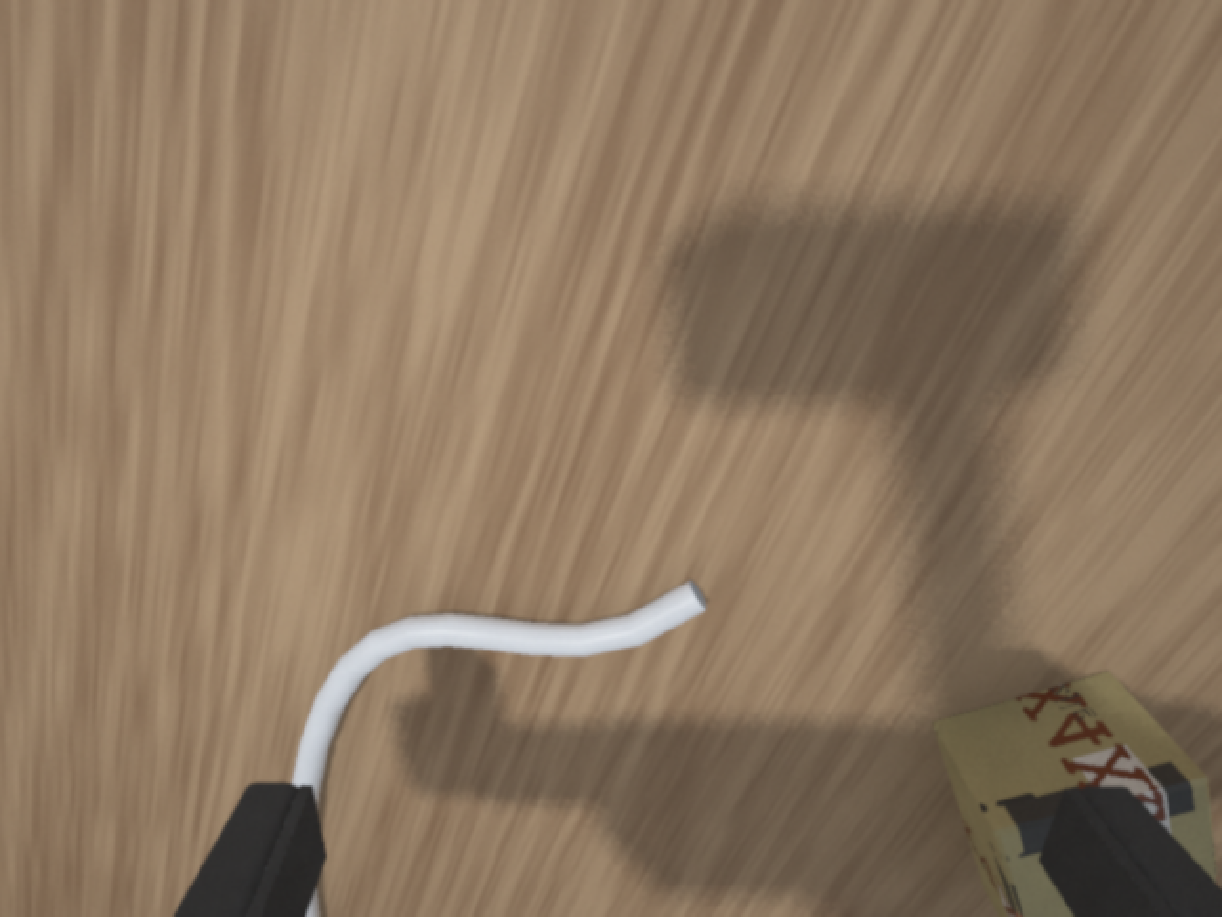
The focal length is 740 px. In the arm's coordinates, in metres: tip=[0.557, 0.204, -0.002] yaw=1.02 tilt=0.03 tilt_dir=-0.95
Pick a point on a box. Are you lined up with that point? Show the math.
Box: at (1054, 753)
Spot straight below the gripper: (650, 591)
Offset right in the picture ≈ 0.080 m
Offset up in the picture ≈ -0.027 m
Picture right, in the arm's axes = (cos(yaw), sin(yaw)) = (cos(1.02), sin(1.02)) = (0.523, 0.852)
Picture up, in the arm's axes = (-sin(yaw), cos(yaw)) = (-0.852, 0.523)
Move = offset right × picture right + offset up × picture up = 0.080 × (0.523, 0.852) + (-0.027) × (-0.852, 0.523) = (0.065, 0.054) m
New position = tip + move = (0.557, 0.204) + (0.065, 0.054) = (0.622, 0.258) m
Length of the move = √(0.065² + 0.054²) = 0.085 m
Lined up (within 0.02 m)? 0.085 ≥ 0.02, so no
